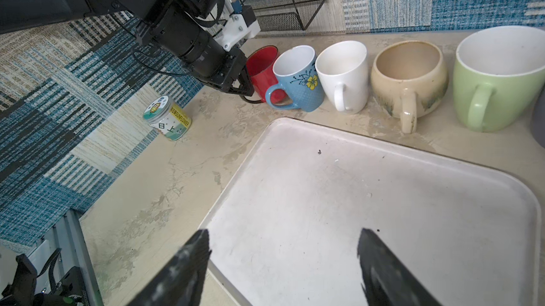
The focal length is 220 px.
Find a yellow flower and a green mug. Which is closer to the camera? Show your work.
Yellow flower: at (312, 82), depth ≈ 39.1 cm
Green mug: at (507, 57), depth ≈ 26.7 cm
Comparison: 26.7 < 39.1
Closer to the camera: green mug
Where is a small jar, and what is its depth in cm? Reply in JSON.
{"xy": [164, 116], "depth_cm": 54.6}
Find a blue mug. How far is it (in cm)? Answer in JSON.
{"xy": [299, 57], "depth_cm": 42.2}
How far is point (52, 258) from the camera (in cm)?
45.7
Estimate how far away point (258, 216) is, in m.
0.348
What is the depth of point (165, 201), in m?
0.460
